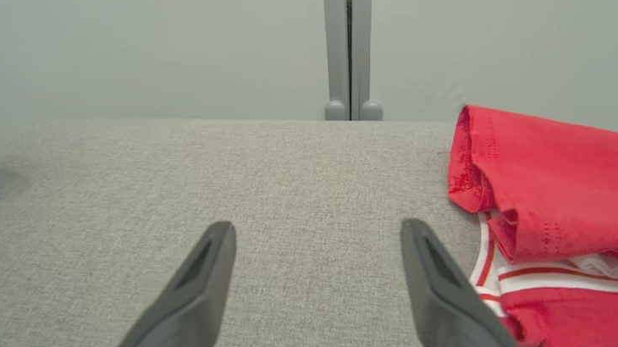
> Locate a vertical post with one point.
(348, 7)
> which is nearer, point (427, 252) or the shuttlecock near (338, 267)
I don't see any shuttlecock in this image.
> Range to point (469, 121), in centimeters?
33.4 cm
